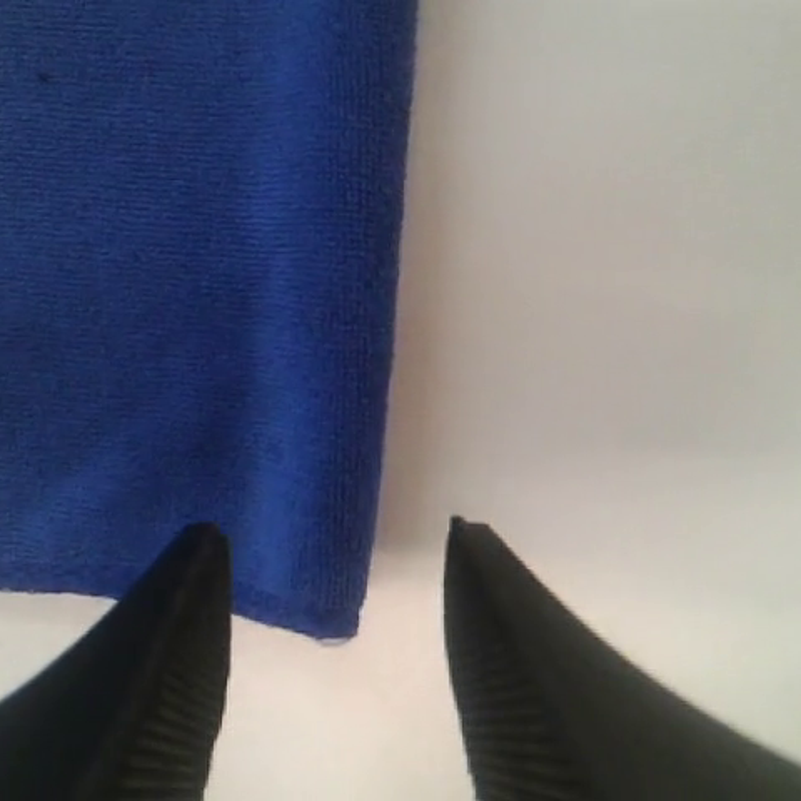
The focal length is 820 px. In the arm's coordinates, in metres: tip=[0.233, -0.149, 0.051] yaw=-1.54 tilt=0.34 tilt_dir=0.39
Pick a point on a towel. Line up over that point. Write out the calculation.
Towel: at (94, 284)
Spot straight below the gripper: (347, 546)
Offset right in the image ≈ -0.046 m
Offset up in the image ≈ 0.045 m
Image right, in the arm's axes = (cos(yaw), sin(yaw)) = (cos(-1.54), sin(-1.54)) = (0.031, -1.000)
Image up, in the arm's axes = (-sin(yaw), cos(yaw)) = (1.000, 0.031)
Move = offset right · image right + offset up · image up = -0.046 · (0.031, -1.000) + 0.045 · (1.000, 0.031) = (0.044, 0.047) m
Target = tip + move = (0.233, -0.149) + (0.044, 0.047) = (0.277, -0.102) m
Length of the move = √(0.044² + 0.047²) = 0.064 m
Lined up before the move (within 0.02 m)? 0.064 ≥ 0.02, so no
